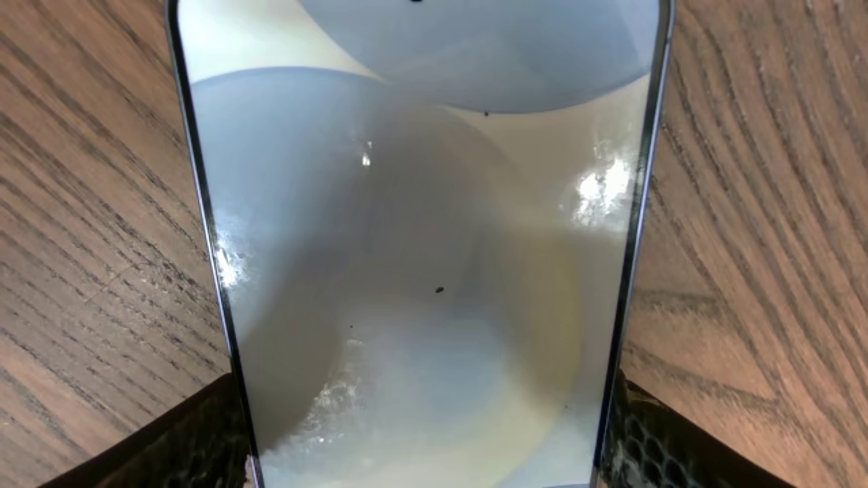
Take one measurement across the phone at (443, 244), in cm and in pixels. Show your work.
Real span ≈ 7.9 cm
Opposite edges: (208, 244), (638, 244)
Span in the image = 638 - 208 = 430 px
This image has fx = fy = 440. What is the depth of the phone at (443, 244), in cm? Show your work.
Depth = focal length × real span / span in the image = 440 × 7.9 / 430 = 8.1 cm
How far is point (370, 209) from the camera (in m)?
0.078
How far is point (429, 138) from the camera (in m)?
0.075
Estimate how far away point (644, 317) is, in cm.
9.4
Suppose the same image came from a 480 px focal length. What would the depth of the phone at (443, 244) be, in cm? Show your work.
Depth = focal length × real span / span in the image = 480 × 7.9 / 430 = 8.8 cm
